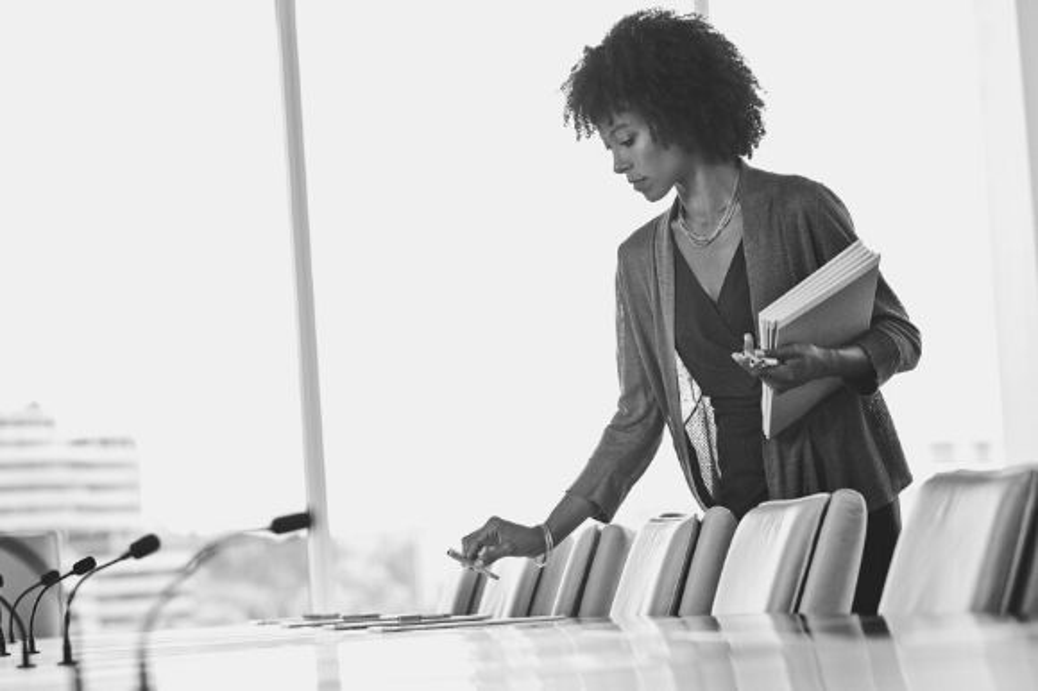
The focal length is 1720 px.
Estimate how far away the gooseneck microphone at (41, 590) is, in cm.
364.4
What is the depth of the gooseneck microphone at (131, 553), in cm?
274.4
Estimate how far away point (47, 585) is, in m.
3.291
